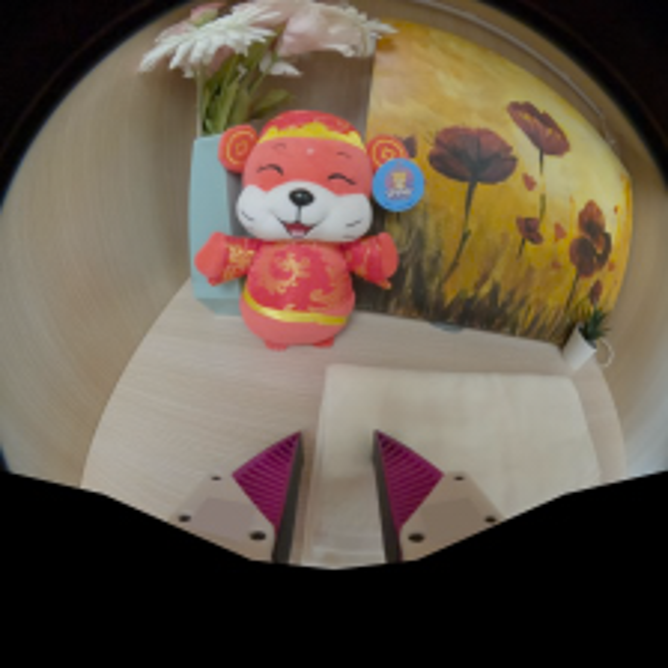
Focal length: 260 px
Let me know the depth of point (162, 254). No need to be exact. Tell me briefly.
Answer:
It's 27 cm away.
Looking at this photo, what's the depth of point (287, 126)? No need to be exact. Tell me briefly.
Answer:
It's about 15 cm away.
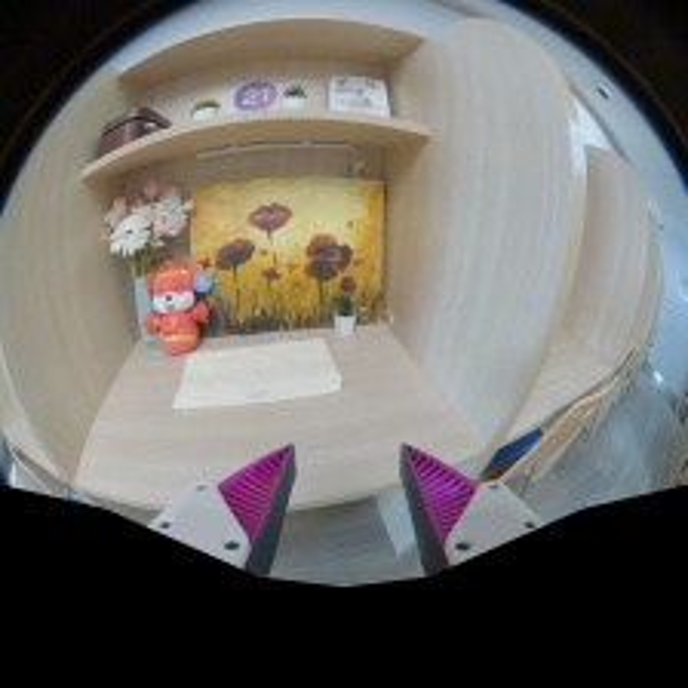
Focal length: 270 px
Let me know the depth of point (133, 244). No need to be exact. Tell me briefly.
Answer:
It's 41 cm away.
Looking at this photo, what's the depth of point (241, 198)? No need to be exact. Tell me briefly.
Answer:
It's about 54 cm away.
